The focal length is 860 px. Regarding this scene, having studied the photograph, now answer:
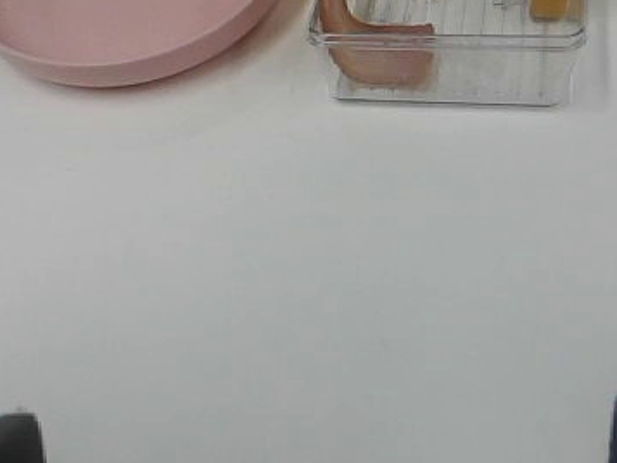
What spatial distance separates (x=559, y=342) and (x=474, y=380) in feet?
0.13

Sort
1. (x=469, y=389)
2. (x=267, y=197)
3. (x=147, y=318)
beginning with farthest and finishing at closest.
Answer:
1. (x=267, y=197)
2. (x=147, y=318)
3. (x=469, y=389)

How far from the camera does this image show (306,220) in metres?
0.42

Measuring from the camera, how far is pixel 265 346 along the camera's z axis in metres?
0.38

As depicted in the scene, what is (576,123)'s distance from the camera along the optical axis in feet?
1.41

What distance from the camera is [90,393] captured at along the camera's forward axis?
37.7cm

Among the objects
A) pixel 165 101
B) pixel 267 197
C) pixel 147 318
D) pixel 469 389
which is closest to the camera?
pixel 469 389

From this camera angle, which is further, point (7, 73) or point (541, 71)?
point (7, 73)

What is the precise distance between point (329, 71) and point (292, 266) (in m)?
0.11

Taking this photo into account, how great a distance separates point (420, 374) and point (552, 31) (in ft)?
0.70

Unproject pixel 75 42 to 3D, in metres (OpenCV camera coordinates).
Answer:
(-0.136, -0.111, 0.509)

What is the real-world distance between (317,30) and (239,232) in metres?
0.11

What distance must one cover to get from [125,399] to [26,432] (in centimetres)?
27.0

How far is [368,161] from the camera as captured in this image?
434mm

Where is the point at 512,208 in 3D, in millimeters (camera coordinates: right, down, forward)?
(96, -11, 405)

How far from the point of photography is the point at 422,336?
1.218 feet

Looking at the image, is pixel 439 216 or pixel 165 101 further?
pixel 165 101

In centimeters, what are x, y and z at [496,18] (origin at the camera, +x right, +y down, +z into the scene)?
(10.5, -11.9, 48.2)

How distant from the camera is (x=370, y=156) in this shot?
43.6cm

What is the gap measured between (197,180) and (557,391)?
204mm

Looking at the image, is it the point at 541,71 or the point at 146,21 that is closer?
the point at 541,71

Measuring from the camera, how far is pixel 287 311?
15.28 inches

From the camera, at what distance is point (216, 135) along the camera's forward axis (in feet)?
1.50
